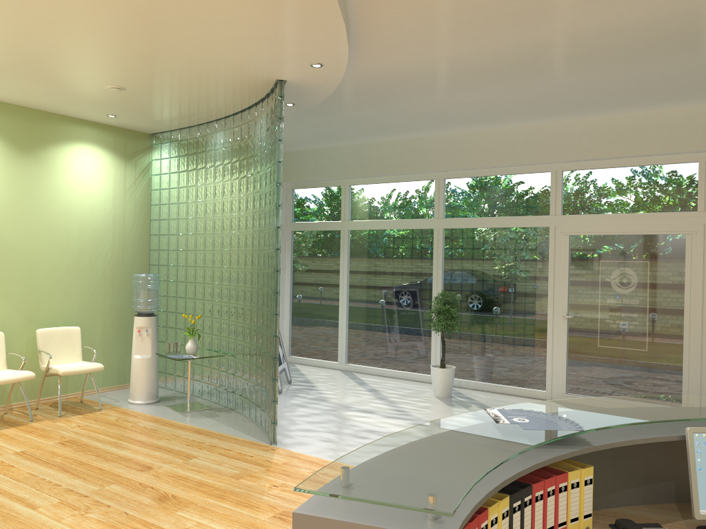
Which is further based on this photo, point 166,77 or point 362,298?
point 362,298

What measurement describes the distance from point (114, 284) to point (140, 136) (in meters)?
1.97

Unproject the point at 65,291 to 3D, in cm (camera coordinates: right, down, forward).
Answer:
(-340, 32, 722)

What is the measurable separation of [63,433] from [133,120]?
3700mm

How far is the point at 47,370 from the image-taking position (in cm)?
661

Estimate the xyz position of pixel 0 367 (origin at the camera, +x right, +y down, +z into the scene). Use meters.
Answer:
(-3.70, 1.08, 6.41)

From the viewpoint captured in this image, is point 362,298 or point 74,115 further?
point 362,298

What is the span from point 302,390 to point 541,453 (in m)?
6.24

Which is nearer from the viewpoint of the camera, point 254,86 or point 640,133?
point 254,86

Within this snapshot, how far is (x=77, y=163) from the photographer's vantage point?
7325mm

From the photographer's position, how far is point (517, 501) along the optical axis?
1.89m

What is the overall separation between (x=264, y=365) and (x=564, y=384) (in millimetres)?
3879

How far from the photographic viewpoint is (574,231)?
758 centimetres

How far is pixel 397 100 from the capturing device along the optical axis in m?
6.77

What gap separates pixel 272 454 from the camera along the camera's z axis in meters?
5.33

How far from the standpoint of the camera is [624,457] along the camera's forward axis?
2.52 m

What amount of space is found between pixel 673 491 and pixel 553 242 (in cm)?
544

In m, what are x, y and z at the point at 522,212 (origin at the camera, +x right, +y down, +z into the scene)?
(2.21, -0.68, 7.98)

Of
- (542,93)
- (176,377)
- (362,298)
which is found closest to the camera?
(542,93)

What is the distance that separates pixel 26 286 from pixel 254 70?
3.73 metres

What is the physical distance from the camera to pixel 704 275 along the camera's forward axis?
6770 millimetres

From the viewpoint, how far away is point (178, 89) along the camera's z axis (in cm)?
599

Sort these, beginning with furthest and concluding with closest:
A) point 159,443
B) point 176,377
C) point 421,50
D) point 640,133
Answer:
point 176,377 → point 640,133 → point 159,443 → point 421,50
